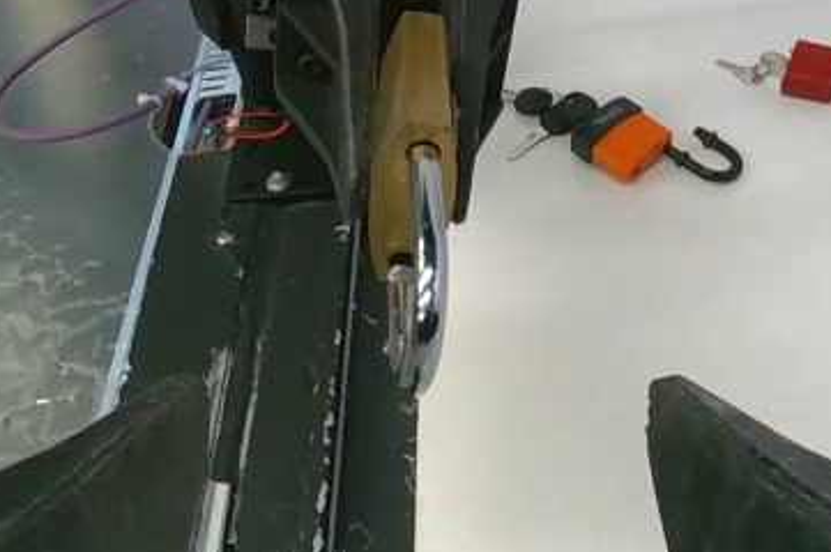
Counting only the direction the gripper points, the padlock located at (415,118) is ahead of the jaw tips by six centimetres.
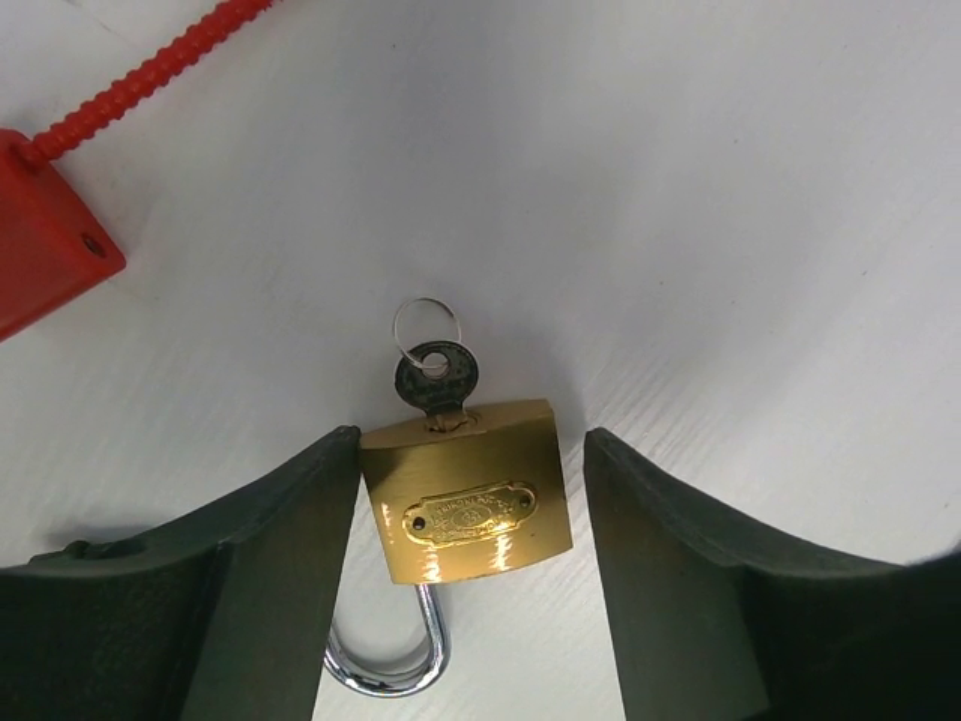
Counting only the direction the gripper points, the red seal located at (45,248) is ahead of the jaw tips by one centimetre.
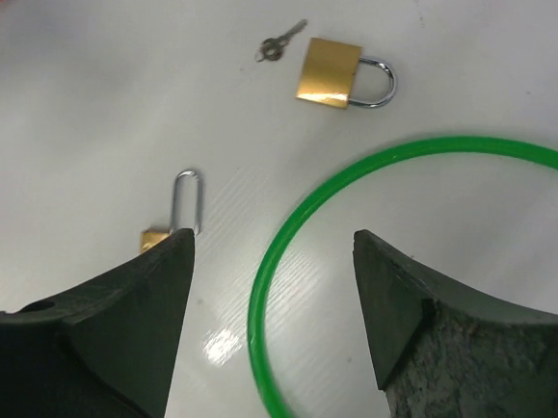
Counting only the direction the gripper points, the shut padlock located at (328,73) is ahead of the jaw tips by seventeen centimetres.
